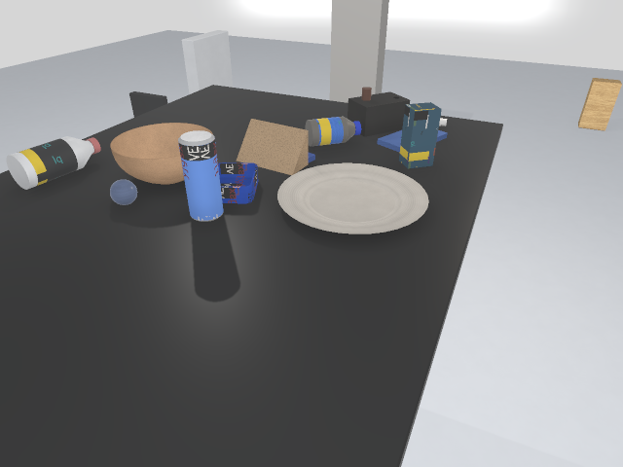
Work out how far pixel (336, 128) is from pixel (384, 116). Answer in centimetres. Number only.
14.3
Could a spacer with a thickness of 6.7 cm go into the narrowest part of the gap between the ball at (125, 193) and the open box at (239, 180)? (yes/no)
yes
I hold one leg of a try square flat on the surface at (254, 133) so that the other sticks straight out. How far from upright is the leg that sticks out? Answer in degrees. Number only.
50
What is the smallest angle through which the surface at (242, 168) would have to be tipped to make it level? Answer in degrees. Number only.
88
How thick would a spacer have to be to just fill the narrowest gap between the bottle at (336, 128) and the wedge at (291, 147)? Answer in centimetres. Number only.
6.7
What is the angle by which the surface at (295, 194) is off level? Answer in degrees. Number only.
12
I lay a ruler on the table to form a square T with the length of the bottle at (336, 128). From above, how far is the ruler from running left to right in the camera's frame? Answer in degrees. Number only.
73
